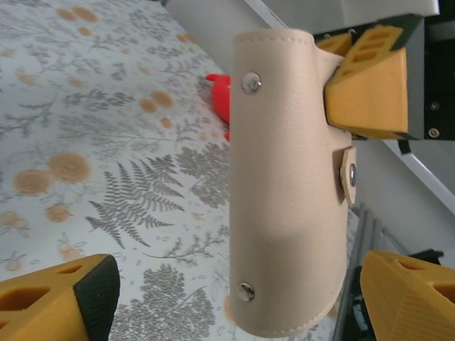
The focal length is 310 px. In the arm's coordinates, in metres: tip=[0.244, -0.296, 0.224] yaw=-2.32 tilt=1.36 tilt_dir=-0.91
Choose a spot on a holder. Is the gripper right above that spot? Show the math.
Holder: at (287, 184)
Where the gripper would land: below the picture
Error right in the picture: about 0.005 m
Error up in the picture: about 0.022 m
Picture right, in the arm's axes = (cos(yaw), sin(yaw)) = (cos(-2.32), sin(-2.32)) = (-0.681, -0.732)
Picture up, in the arm's axes = (-sin(yaw), cos(yaw)) = (0.732, -0.681)
Move = error right * picture right + error up * picture up = 0.005 * (-0.681, -0.732) + 0.022 * (0.732, -0.681) = (0.013, -0.019) m
Target = tip + move = (0.244, -0.296) + (0.013, -0.019) = (0.257, -0.315) m
Length of the move = sqrt(0.013^2 + (-0.019)^2) = 0.023 m
Lined up (within 0.02 m)? 0.023 >= 0.02, so no
